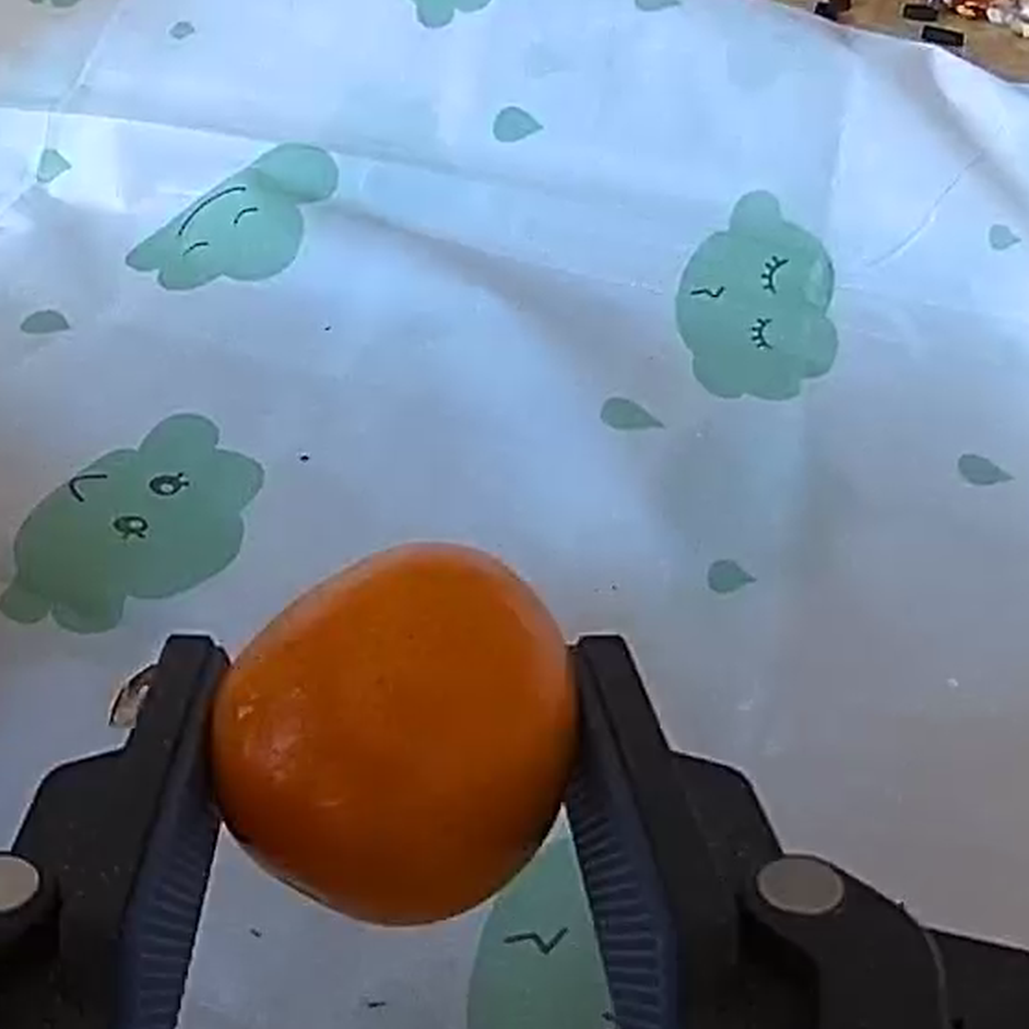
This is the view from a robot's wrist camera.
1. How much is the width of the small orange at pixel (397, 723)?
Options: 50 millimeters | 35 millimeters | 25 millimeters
35 millimeters
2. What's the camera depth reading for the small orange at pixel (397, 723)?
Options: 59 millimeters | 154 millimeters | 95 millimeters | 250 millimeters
95 millimeters
